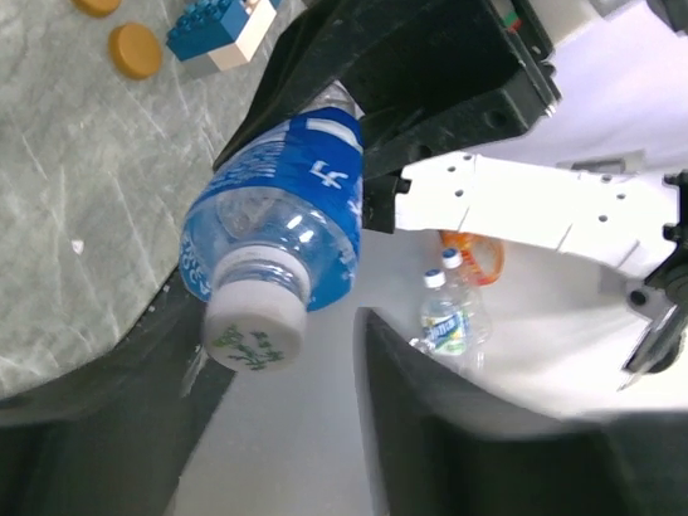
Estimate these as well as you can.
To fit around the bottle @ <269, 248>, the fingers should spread 0.060 m.
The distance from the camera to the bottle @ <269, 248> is 0.149 m.
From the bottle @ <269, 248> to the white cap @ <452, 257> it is 0.720 m.
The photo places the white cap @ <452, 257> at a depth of 0.819 m.
